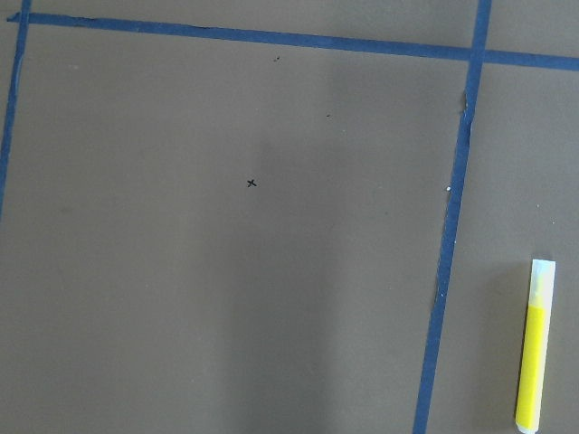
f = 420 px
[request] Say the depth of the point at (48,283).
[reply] 38.3 centimetres.
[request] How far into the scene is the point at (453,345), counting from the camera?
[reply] 33.5 centimetres.
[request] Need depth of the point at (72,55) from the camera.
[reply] 38.0 centimetres.
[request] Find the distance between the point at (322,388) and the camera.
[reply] 34.9 centimetres.
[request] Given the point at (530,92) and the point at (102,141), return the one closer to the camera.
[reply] The point at (530,92).
